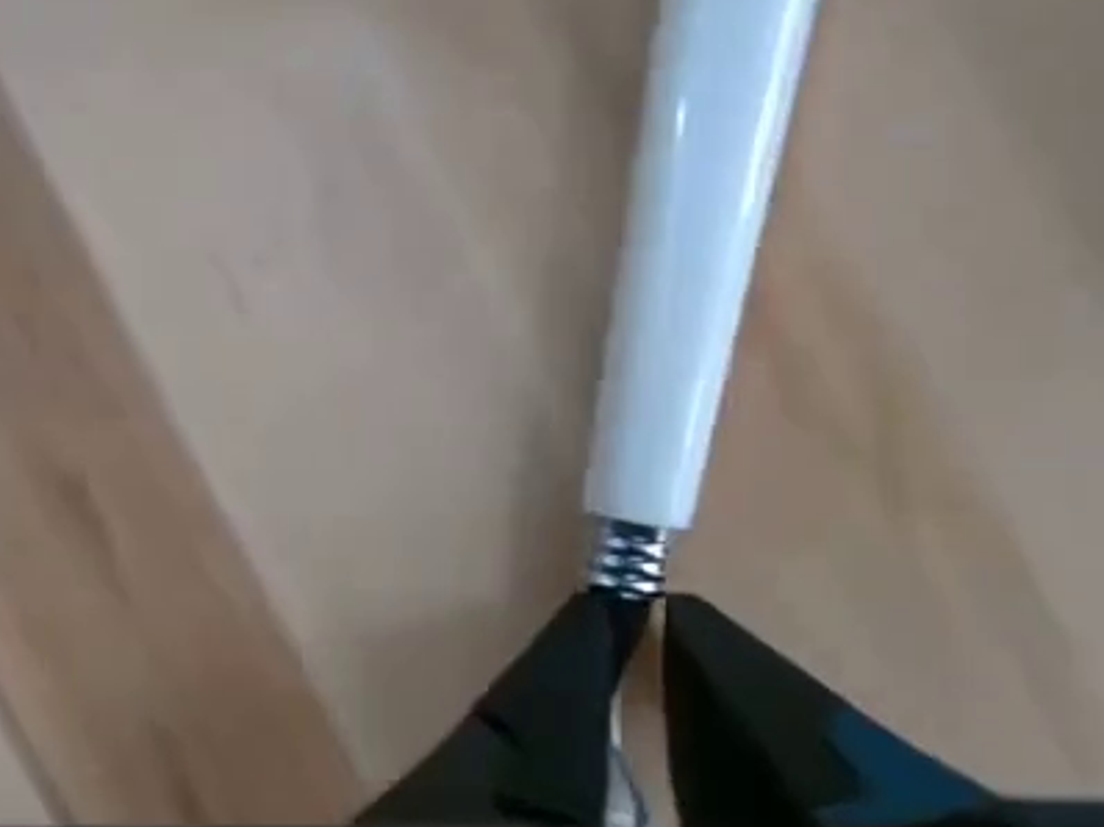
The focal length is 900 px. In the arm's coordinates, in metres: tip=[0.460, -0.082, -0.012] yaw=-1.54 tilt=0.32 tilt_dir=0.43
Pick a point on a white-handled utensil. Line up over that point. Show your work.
White-handled utensil: at (708, 231)
Going straight down, the gripper lands at: (635, 635)
Gap right in the picture ≈ 0.006 m
Gap up in the picture ≈ 0.044 m
Picture right, in the arm's axes = (cos(yaw), sin(yaw)) = (cos(-1.54), sin(-1.54)) = (0.031, -1.000)
Picture up, in the arm's axes = (-sin(yaw), cos(yaw)) = (1.000, 0.031)
Move = gap right × picture right + gap up × picture up = 0.006 × (0.031, -1.000) + 0.044 × (1.000, 0.031) = (0.044, -0.005) m
New position = tip + move = (0.460, -0.082) + (0.044, -0.005) = (0.504, -0.087) m
Distance to move = √(0.044² + (-0.005)²) = 0.044 m
Lined up before moving (within 0.02 m)? 0.044 ≥ 0.02, so no
